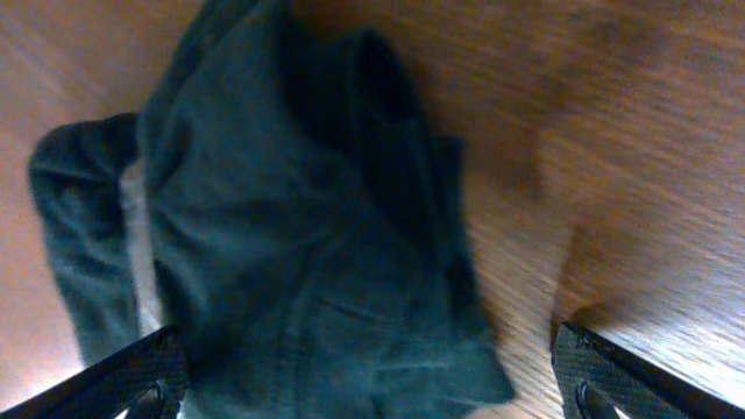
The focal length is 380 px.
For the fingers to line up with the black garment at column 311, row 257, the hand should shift 14mm left.
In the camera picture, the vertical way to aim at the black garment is up.
